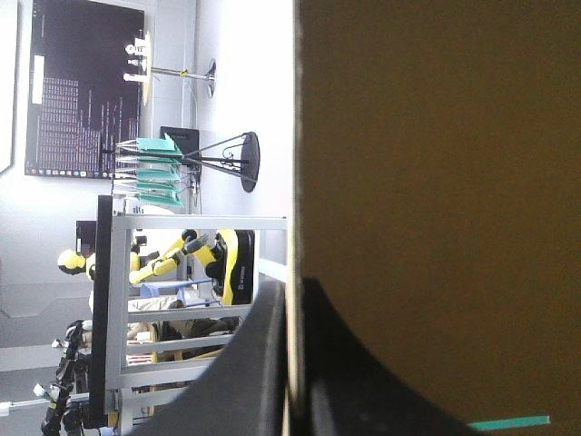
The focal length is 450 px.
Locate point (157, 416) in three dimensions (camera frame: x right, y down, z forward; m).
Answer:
(-0.018, 0.031, 0.063)

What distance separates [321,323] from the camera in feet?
0.300

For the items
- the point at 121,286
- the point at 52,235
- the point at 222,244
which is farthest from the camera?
the point at 52,235

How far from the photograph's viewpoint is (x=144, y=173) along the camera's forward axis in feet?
12.218

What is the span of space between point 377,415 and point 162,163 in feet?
12.662

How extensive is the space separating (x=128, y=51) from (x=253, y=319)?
5516 mm

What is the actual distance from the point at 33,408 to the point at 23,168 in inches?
136.58

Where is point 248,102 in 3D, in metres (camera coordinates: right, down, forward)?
(-0.329, -0.799, 3.828)

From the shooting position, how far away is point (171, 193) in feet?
12.509

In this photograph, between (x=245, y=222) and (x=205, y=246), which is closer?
(x=245, y=222)

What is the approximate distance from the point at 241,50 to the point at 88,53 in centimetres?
197.0

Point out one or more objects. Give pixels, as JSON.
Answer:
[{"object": "board", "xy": [436, 182]}]

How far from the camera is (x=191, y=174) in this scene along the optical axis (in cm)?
497.4

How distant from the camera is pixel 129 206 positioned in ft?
12.565

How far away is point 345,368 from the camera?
0.076 metres

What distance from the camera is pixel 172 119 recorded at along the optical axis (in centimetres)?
520.1

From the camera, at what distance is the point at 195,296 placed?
13.012 ft
